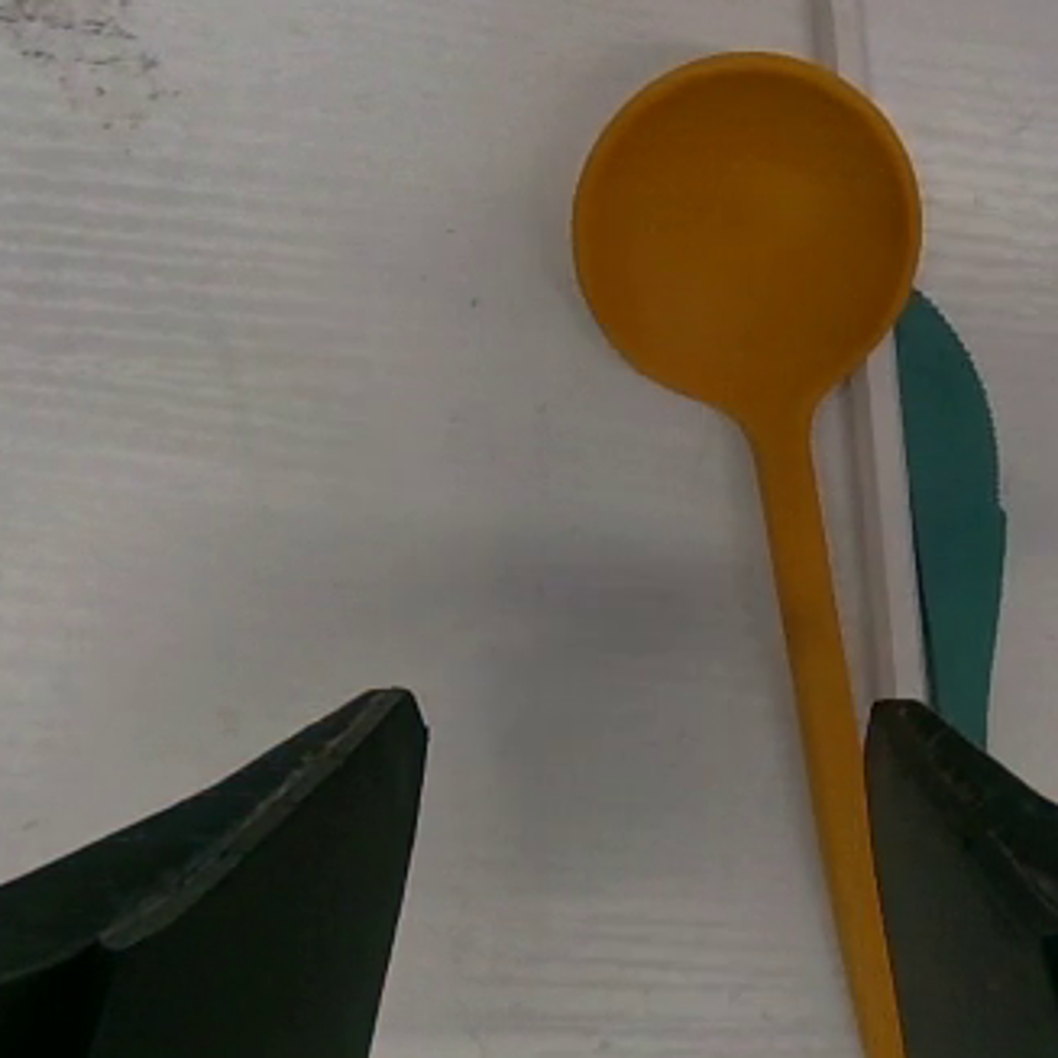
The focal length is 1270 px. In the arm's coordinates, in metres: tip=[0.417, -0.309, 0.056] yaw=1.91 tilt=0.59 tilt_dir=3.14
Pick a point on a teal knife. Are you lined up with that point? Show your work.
Teal knife: pixel (952, 509)
Going straight down, the gripper lands at: (606, 635)
Offset right in the picture ~ 0.048 m
Offset up in the picture ~ 0.017 m
Picture right, in the arm's axes = (cos(yaw), sin(yaw)) = (cos(1.91), sin(1.91)) = (-0.333, 0.943)
Picture up, in the arm's axes = (-sin(yaw), cos(yaw)) = (-0.943, -0.333)
Move = offset right * picture right + offset up * picture up = 0.048 * (-0.333, 0.943) + 0.017 * (-0.943, -0.333) = (-0.032, 0.040) m
New position = tip + move = (0.417, -0.309) + (-0.032, 0.040) = (0.385, -0.269) m
Distance to move = sqrt((-0.032)**2 + 0.040**2) = 0.051 m
Lined up (within 0.02 m)? 0.051 >= 0.02, so no
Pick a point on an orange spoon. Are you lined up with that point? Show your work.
Orange spoon: pixel (755, 231)
Going straight down, the gripper lands at: (606, 635)
Offset right in the picture ~ 0.016 m
Offset up in the picture ~ 0.055 m
Picture right, in the arm's axes = (cos(yaw), sin(yaw)) = (cos(1.91), sin(1.91)) = (-0.333, 0.943)
Picture up, in the arm's axes = (-sin(yaw), cos(yaw)) = (-0.943, -0.333)
Move = offset right * picture right + offset up * picture up = 0.016 * (-0.333, 0.943) + 0.055 * (-0.943, -0.333) = (-0.057, -0.003) m
New position = tip + move = (0.417, -0.309) + (-0.057, -0.003) = (0.360, -0.312) m
Distance to move = sqrt((-0.057)**2 + (-0.003)**2) = 0.057 m
Lined up (within 0.02 m)? 0.057 >= 0.02, so no
